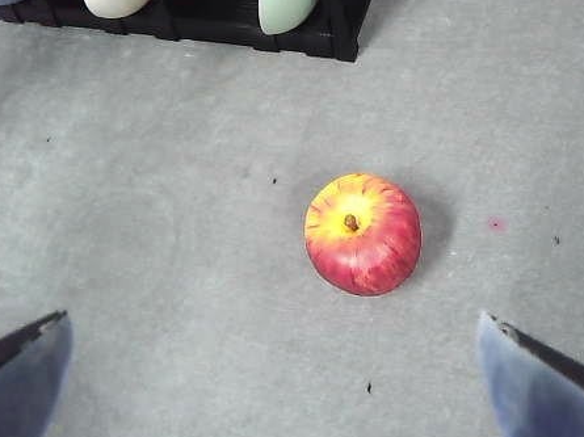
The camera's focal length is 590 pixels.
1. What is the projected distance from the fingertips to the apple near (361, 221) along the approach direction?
About 8.2 inches, forward only.
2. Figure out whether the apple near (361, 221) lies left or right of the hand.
Should be right.
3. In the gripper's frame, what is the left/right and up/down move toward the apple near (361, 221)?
Go 1.7 inches right and 2.3 inches down.
